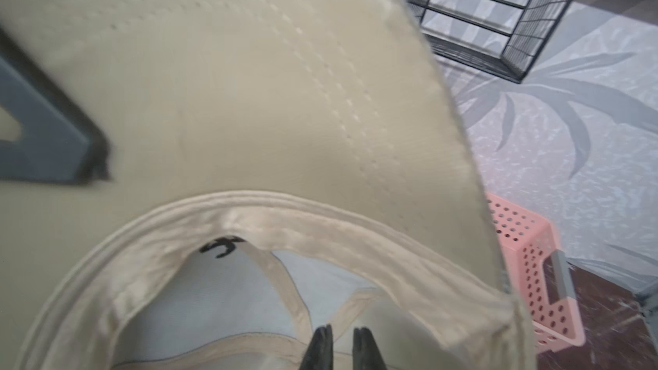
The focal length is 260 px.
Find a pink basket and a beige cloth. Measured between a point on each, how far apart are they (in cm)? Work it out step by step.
Pink basket: pixel (528, 238), depth ≈ 46.5 cm
Beige cloth: pixel (246, 67), depth ≈ 7.3 cm
Gap across the image ≈ 37.5 cm
Depth gap = 46.5 - 7.3 = 39.2 cm
Total distance = √(gap across the image² + depth gap²) = √(37.5² + 39.2²) = 54.2 cm
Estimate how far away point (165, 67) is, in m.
0.076
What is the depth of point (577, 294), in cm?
45.2
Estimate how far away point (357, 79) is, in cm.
6.6
